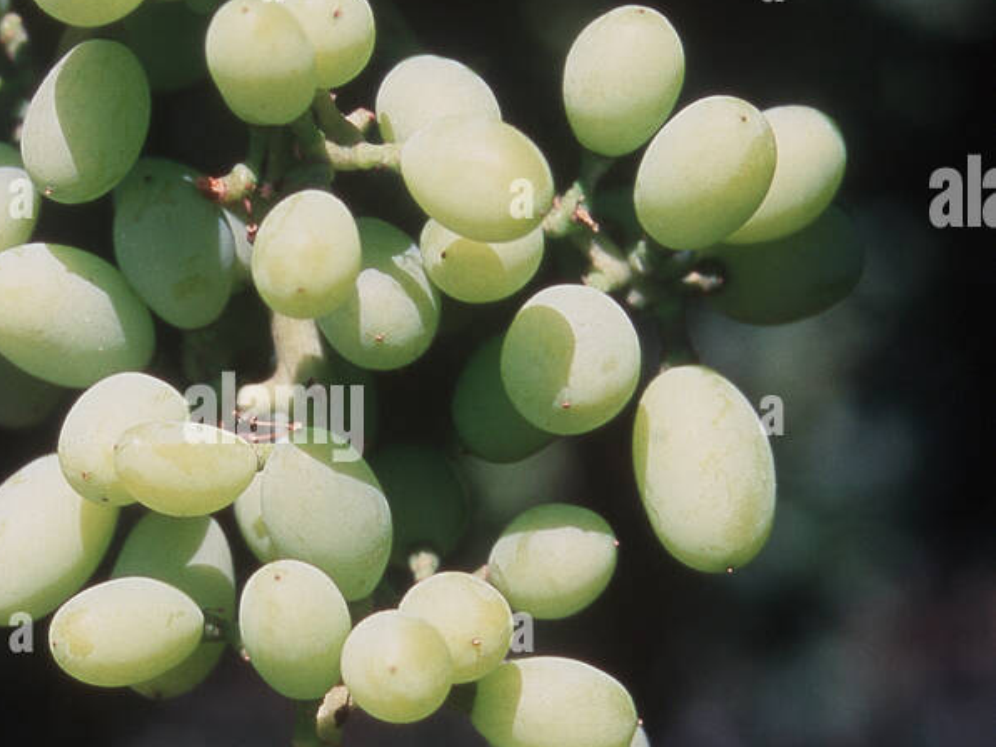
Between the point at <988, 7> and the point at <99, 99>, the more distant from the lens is the point at <988, 7>.
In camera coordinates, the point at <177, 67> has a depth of 23.6 cm.
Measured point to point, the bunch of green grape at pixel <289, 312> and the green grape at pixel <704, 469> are 5.0 cm apart.
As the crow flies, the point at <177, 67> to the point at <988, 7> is 12.5 cm.
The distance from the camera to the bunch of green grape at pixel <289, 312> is 20.5 cm.
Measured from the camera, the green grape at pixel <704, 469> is 21.4 cm away.
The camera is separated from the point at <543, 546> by 21.9 cm.
